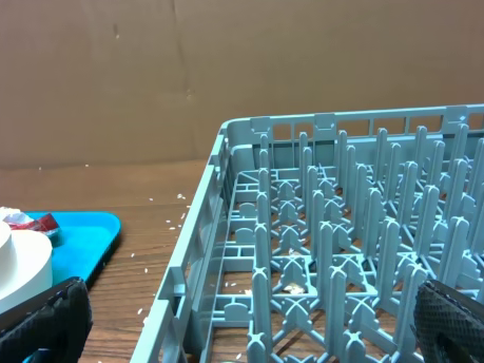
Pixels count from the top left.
**Question:** The teal tray located at (86,240), the dish rack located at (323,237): which is nearer to the fingertips? Reply in plain English.
**Answer:** Looking at the teal tray located at (86,240) and the dish rack, the one closer to the robot's fingers is the dish rack.

